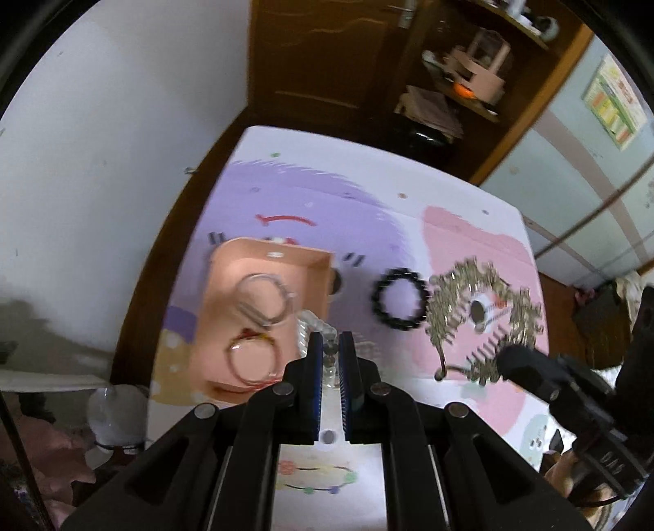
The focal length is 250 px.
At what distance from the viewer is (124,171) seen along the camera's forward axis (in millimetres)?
559

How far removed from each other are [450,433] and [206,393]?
237 mm

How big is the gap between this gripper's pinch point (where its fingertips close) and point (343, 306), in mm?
180

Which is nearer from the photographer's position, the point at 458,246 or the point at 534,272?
the point at 458,246

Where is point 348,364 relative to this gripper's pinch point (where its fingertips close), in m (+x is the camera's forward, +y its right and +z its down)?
(-0.036, 0.009, -0.001)

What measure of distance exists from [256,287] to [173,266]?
0.836 m

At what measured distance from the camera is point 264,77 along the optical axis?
1140mm

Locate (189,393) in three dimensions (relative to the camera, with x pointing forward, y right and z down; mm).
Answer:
(234, -154, 131)

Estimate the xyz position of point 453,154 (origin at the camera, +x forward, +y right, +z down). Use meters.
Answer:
(1.020, 0.631, -0.611)

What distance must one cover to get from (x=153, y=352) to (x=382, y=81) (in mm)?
1753

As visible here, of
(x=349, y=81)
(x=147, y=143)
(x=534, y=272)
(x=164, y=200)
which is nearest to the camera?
(x=534, y=272)

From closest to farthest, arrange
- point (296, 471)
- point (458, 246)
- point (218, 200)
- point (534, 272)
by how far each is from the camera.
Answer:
point (296, 471) < point (218, 200) < point (458, 246) < point (534, 272)

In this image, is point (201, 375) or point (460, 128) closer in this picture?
point (201, 375)

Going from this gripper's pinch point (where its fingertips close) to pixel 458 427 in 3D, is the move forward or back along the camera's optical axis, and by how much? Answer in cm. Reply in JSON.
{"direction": "back", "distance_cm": 7.4}

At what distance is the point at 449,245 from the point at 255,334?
1.085 ft

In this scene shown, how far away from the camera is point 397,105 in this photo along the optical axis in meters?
1.175

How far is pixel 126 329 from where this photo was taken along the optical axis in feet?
2.449

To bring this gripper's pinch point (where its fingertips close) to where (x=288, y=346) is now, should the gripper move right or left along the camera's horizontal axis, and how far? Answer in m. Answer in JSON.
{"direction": "left", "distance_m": 0.042}

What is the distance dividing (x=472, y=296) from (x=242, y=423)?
0.136 metres

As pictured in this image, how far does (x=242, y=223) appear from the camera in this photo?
327mm

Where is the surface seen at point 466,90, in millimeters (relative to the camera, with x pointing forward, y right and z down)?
(610, 509, -676)

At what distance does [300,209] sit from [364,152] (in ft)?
0.636

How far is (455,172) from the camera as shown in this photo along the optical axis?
0.998m

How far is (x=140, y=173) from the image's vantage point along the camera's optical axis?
0.647m

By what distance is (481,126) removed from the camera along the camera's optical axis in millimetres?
786

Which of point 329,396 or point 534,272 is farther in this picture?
point 534,272

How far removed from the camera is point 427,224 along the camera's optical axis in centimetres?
39.1
